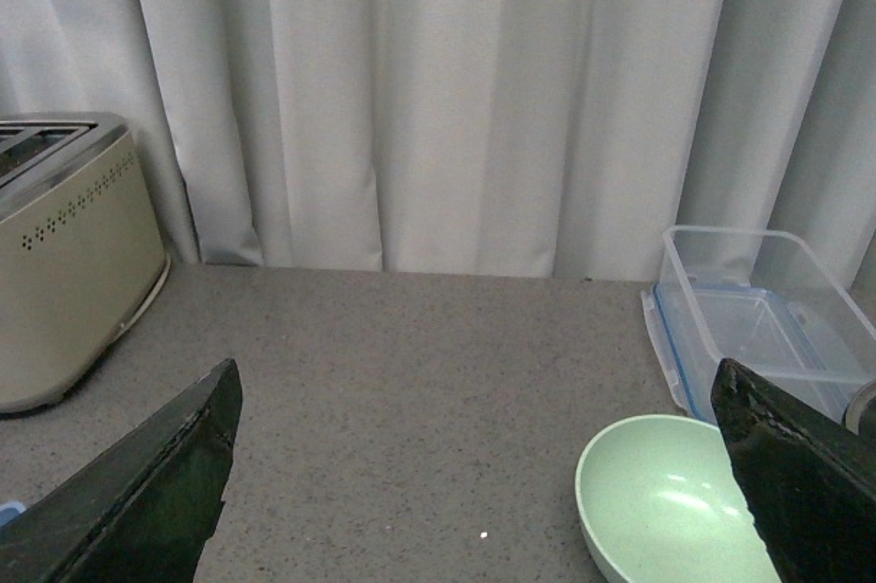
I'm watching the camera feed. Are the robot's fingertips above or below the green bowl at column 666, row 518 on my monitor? The robot's fingertips appear above the green bowl at column 666, row 518 in the picture.
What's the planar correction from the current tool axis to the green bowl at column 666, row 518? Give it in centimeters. It's 15.8 centimetres right and 28.1 centimetres down in the gripper's frame.
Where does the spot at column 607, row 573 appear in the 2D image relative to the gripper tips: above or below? The spot at column 607, row 573 appears below the gripper tips in the 2D image.
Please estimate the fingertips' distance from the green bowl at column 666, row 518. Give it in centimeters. Looks like 36.1 centimetres.
